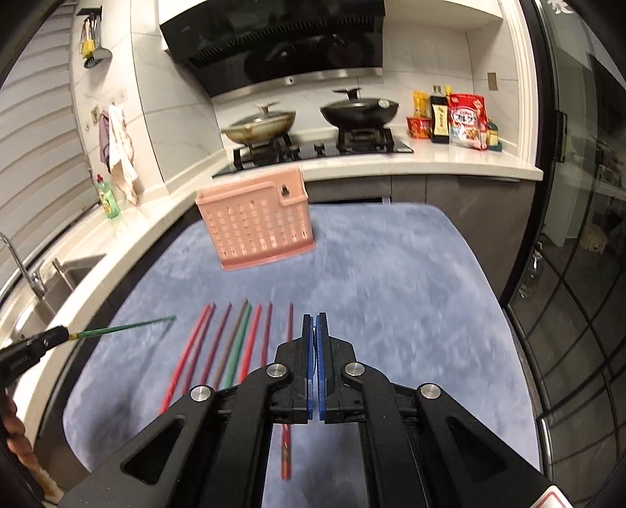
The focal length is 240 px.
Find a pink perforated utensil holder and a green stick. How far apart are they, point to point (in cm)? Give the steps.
Pink perforated utensil holder: at (257, 221), depth ≈ 39.5 cm
Green stick: at (233, 360), depth ≈ 27.9 cm
Offset in the image plane ≈ 19.4 cm
Depth offset = 39.5 - 27.9 = 11.6 cm
Total distance = sqrt(offset in the image plane^2 + depth offset^2) = sqrt(19.4^2 + 11.6^2) = 22.6 cm
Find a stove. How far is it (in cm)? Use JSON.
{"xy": [362, 142], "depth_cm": 86.9}
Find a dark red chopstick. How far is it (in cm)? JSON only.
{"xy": [207, 307], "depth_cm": 36.2}
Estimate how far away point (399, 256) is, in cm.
39.9
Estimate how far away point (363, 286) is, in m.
0.358
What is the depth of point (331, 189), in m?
0.749
